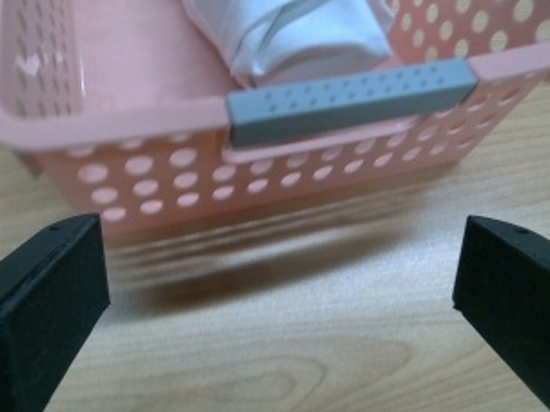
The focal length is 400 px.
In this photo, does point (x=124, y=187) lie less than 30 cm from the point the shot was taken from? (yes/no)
yes

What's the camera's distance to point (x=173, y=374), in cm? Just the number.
15.0

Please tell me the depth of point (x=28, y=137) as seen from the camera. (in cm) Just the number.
9.7

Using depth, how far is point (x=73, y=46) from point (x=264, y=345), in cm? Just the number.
20.0

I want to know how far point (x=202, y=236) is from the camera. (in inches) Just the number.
7.1

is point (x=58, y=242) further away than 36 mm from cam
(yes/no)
yes

